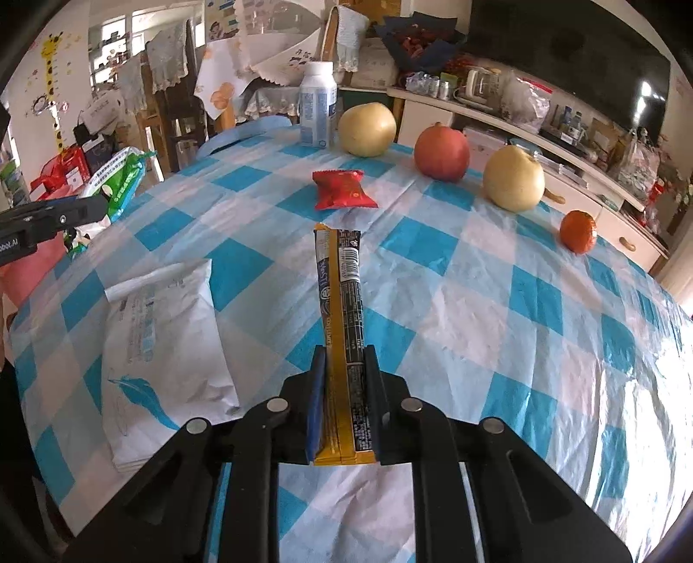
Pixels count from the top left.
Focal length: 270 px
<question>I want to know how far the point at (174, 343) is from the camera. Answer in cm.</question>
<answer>about 11.7 centimeters</answer>
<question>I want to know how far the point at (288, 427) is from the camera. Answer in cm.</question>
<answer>about 6.8 centimeters</answer>
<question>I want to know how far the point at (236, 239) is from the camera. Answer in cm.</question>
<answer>about 20.6 centimeters</answer>
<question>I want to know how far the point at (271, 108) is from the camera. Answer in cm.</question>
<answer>about 119.4 centimeters</answer>
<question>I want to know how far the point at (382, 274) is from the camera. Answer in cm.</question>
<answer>about 18.9 centimeters</answer>
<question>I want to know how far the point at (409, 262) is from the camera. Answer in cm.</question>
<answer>about 19.8 centimeters</answer>
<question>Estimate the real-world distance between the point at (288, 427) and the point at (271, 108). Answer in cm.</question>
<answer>about 157.8 centimeters</answer>
